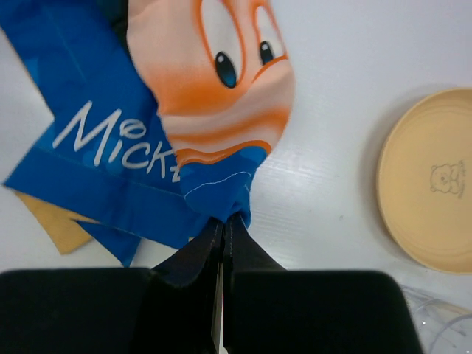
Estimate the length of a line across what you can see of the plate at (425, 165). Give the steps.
True size: about 17.7 cm
Edges: (424, 99), (424, 264)
Apparent size = 264 - 99 = 165 px
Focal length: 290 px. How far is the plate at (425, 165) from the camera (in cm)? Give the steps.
Distance from the camera = focal length * true size / apparent size = 290 * 17.7 / 165 = 31.1 cm
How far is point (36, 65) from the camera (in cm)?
26.5
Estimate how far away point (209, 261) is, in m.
0.084
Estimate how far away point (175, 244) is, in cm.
27.1
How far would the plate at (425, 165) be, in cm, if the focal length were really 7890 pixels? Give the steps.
Distance from the camera = focal length * true size / apparent size = 7890 * 17.7 / 165 = 846.4 cm
